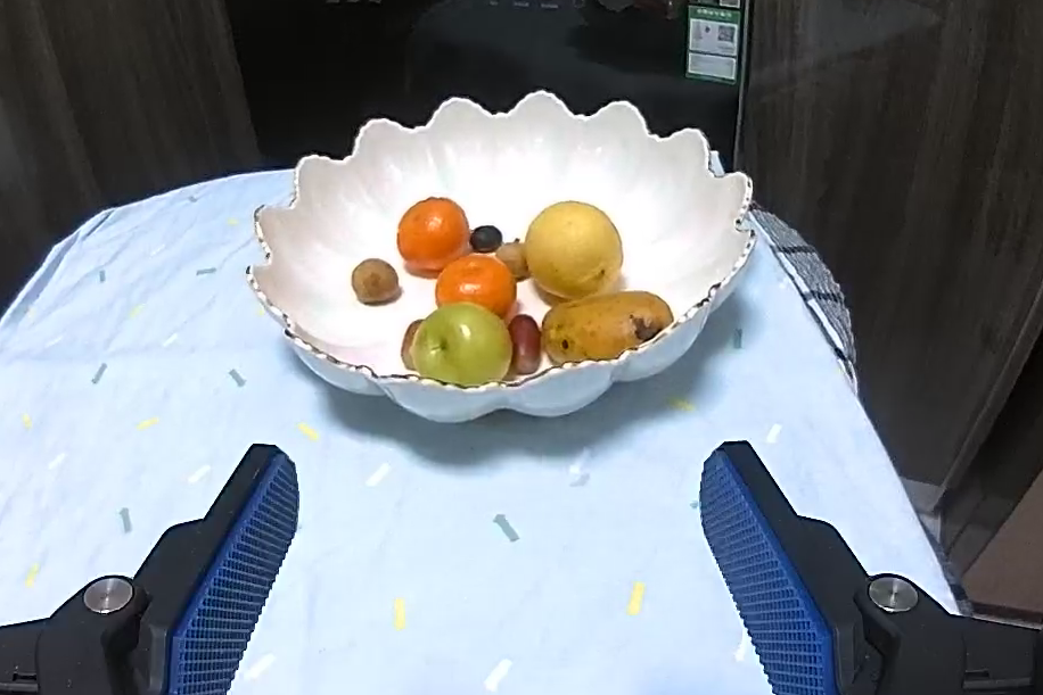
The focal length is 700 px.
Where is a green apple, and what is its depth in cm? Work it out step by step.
Position in the image: (461, 344)
Edges: (412, 336), (511, 353)
Size in the image = sqrt((511 - 412)^2 + (353 - 336)^2) = 100 px
Physical size: about 4.9 cm
Distance from the camera = focal length * physical size / size in the image = 700 * 4.9 / 100 = 34.3 cm
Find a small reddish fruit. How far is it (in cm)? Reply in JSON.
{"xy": [527, 339], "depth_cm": 36.3}
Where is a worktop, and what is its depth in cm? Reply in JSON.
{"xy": [441, 618], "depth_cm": 26.1}
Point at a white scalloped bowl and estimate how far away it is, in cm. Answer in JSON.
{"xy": [502, 213], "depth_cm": 48.6}
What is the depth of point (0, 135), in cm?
56.8
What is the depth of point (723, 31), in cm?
53.0
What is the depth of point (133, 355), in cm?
40.3
